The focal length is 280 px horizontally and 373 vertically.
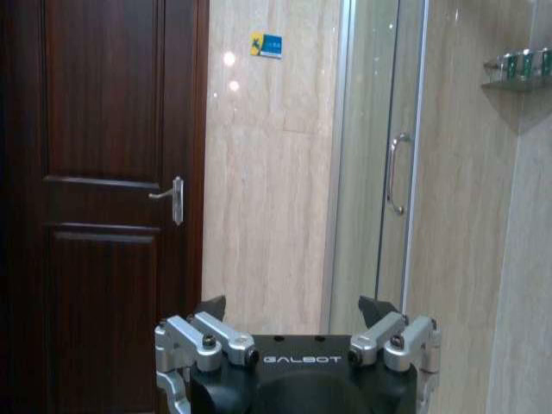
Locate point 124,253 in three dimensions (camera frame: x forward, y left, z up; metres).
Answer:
(1.187, 0.662, -0.132)

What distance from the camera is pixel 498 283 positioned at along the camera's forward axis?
140.2cm

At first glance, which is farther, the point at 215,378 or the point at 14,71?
the point at 14,71

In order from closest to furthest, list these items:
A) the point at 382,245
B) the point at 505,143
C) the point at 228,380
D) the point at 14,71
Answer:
the point at 228,380 < the point at 382,245 < the point at 14,71 < the point at 505,143

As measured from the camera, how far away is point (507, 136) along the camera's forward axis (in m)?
1.347

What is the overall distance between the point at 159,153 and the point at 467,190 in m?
1.414

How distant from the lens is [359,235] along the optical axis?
1201 mm

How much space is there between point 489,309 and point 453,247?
1.094ft

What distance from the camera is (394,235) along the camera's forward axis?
796 millimetres

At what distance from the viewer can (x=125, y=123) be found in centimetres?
114.9

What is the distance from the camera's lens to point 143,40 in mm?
1137

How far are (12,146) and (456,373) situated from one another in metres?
2.109

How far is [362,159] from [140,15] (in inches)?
39.99

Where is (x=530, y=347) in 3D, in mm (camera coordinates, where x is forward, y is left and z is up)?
(1266, -1137, -461)

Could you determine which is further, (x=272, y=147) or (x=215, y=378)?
(x=272, y=147)

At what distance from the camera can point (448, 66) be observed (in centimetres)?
126.6

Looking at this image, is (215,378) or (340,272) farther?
(340,272)

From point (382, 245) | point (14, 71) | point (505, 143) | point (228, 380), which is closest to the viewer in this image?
point (228, 380)

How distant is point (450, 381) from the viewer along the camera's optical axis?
138.7cm

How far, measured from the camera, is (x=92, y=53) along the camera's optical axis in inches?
43.76

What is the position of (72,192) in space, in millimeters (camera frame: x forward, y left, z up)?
(1134, 846, 59)

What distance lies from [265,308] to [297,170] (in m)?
0.463

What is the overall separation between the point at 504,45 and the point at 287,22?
3.420ft
